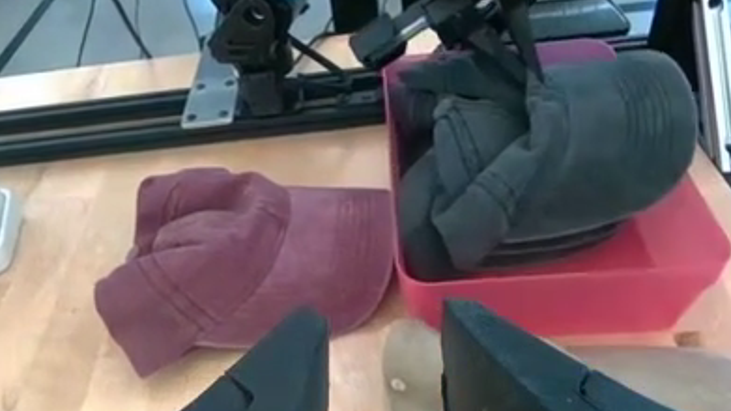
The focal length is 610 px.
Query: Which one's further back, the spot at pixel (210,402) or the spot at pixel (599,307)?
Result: the spot at pixel (599,307)
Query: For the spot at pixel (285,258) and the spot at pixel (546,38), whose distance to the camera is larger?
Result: the spot at pixel (546,38)
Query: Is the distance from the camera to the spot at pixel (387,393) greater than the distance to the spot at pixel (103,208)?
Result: nope
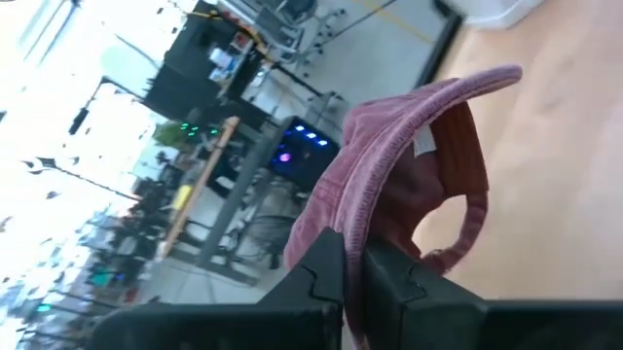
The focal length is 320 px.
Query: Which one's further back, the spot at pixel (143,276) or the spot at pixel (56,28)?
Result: the spot at pixel (143,276)
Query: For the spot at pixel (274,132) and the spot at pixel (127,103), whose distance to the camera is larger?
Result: the spot at pixel (127,103)
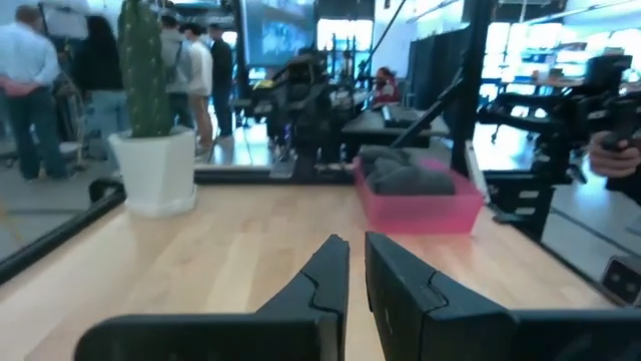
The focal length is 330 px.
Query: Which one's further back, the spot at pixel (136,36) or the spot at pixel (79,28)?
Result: the spot at pixel (79,28)
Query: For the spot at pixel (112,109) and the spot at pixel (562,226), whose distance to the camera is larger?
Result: the spot at pixel (112,109)
